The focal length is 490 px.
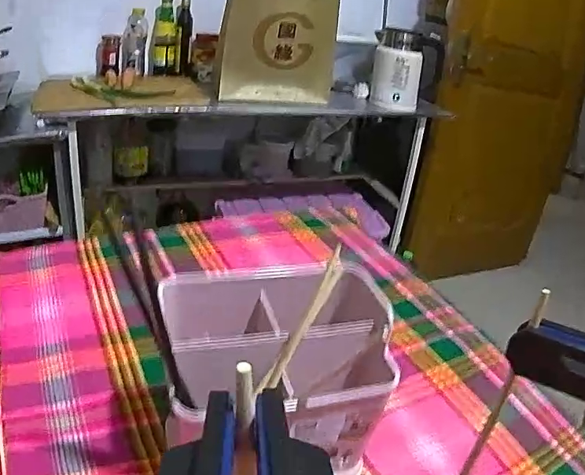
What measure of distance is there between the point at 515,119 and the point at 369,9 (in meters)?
0.680

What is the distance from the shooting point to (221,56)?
1.151 meters

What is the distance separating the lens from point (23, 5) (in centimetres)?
119.0

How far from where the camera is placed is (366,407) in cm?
29.9

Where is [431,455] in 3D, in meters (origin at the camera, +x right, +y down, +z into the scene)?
(0.122, 0.182, 0.372)

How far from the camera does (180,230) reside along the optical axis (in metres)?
0.642

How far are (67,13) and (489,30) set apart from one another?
1350mm

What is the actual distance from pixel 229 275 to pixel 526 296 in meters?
1.952

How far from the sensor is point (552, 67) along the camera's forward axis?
5.388ft

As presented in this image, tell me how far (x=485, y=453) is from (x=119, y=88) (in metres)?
1.136

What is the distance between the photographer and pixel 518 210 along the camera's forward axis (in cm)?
197.3

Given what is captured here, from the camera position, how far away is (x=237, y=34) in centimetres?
110.9

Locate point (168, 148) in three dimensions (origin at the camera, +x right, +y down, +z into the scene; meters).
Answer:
(-0.388, -0.288, 1.489)

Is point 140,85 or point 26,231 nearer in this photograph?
point 26,231

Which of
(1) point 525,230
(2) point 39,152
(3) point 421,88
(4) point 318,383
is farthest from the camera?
(1) point 525,230

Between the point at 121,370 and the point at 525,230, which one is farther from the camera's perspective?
the point at 525,230

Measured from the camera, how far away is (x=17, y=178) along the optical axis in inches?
41.66

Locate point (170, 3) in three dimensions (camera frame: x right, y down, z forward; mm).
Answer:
(-358, -733, 1344)

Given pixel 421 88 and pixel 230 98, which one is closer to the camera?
pixel 230 98

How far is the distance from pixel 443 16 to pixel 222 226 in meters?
1.495

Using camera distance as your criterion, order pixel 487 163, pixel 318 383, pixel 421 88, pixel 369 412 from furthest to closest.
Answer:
pixel 487 163, pixel 421 88, pixel 318 383, pixel 369 412

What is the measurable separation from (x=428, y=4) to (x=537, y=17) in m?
0.437

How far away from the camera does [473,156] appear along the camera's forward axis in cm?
166.4
